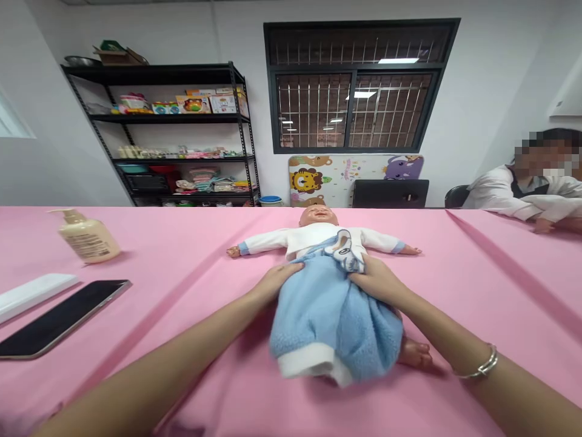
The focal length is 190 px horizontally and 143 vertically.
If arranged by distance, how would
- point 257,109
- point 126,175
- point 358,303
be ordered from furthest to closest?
point 126,175
point 257,109
point 358,303

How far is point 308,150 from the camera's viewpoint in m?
2.442

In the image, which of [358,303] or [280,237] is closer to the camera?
[358,303]

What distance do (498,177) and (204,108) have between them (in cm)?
232.1

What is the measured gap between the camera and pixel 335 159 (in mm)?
2242

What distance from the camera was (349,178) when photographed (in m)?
2.309

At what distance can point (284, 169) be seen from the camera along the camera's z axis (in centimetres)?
225.5

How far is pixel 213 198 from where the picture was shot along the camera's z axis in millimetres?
2481

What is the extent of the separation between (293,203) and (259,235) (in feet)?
6.312

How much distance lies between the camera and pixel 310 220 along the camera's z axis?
524 millimetres

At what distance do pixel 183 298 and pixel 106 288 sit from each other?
0.555ft

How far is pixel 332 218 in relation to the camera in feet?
1.725

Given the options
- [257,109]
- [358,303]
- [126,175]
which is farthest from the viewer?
[126,175]

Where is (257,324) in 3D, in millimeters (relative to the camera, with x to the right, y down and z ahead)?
(-46, 198, 275)

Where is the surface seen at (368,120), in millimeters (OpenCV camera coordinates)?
(985, -1635, 2378)

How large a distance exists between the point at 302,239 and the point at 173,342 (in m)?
0.312

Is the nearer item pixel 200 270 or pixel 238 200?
pixel 200 270

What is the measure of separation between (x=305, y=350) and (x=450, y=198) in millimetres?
1482

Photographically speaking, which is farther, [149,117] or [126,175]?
[126,175]

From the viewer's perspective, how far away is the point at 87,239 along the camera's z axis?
48.1 cm

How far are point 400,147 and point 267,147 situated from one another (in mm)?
1562

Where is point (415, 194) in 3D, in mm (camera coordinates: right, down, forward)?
(1650, -413, 2468)

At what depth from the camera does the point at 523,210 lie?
2.373ft
